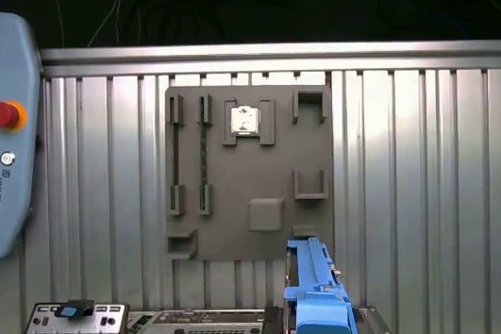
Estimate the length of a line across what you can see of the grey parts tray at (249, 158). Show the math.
Actual size ≈ 21.5 cm
Edges: (247, 87), (250, 258)
Size in the image = √((250 - 247)² + (258 - 87)²) = 171 px
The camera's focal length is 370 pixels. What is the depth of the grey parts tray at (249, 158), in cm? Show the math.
Distance = focal length · actual size / size in the image = 370 · 21.5 / 171 = 46.5 cm
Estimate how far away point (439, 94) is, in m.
0.477
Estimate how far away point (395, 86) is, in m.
0.475
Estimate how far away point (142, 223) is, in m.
0.476
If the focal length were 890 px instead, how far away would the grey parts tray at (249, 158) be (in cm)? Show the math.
Distance = focal length · actual size / size in the image = 890 · 21.5 / 171 = 111.9 cm
